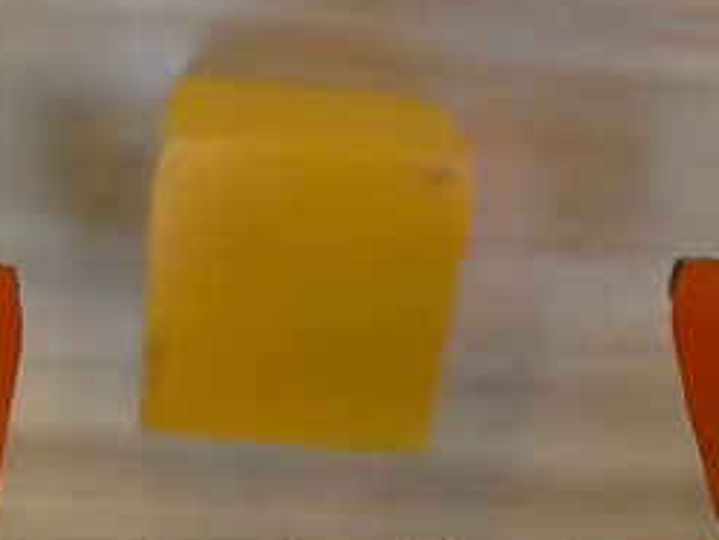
Judging by the image, how wide do you think the yellow cube located at (313, 206) is? (in cm)
3.8
